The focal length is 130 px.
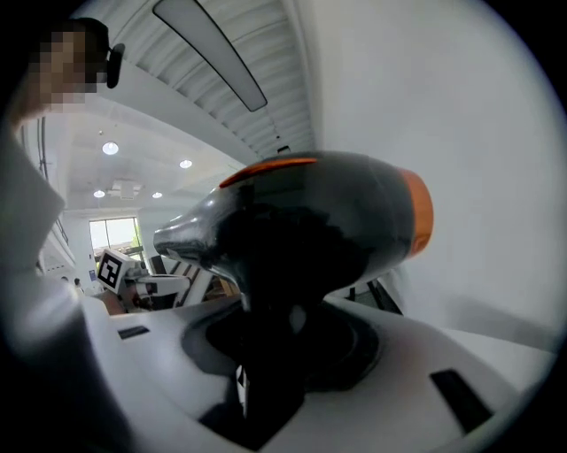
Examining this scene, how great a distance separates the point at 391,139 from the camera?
43.3 cm

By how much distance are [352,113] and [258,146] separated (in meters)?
1.874

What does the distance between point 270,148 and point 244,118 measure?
961 millimetres

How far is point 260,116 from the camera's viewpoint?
1.460 metres

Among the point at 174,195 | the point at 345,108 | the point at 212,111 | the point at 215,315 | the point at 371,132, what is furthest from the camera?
the point at 174,195

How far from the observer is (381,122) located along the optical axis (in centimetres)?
43.5

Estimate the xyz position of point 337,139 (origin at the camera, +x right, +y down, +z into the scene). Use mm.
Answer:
(501, -843, 1110)

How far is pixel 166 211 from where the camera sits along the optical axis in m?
1.827

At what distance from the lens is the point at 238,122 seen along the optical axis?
1434 millimetres

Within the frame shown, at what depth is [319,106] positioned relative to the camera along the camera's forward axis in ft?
3.585

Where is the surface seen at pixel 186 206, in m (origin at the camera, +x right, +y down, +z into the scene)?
(-1.939, -0.393, 2.272)

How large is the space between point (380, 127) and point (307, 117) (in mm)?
1774

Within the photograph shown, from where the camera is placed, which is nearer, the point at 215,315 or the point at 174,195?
the point at 215,315

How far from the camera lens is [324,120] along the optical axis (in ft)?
3.852

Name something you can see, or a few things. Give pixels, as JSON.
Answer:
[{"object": "dryer", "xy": [310, 221]}]

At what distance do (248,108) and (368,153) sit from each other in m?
1.107

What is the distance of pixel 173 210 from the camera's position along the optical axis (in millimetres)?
1970

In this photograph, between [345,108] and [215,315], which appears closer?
[215,315]
